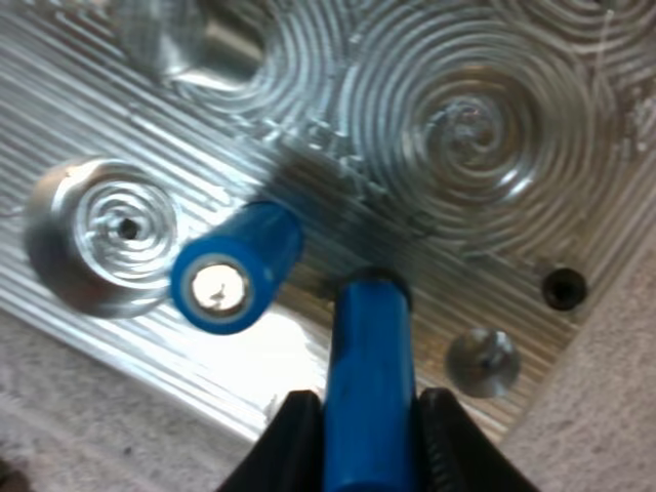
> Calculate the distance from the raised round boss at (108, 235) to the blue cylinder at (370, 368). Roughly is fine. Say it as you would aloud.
Eight centimetres
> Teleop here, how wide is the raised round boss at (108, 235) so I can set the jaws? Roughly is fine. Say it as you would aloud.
Four centimetres
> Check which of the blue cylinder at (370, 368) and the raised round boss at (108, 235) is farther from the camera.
The raised round boss
